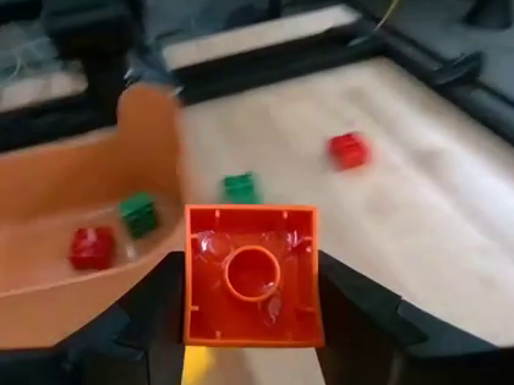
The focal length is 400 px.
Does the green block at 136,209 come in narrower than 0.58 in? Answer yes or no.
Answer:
no
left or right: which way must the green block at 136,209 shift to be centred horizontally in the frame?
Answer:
right
